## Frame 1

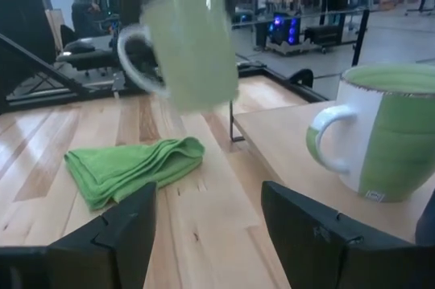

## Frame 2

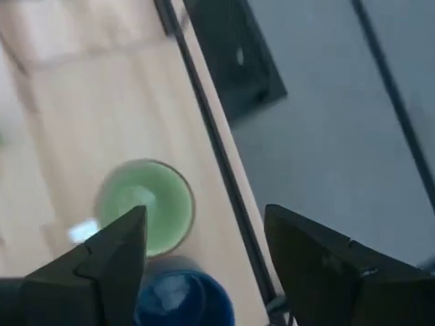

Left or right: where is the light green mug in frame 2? left
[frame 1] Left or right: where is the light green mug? right
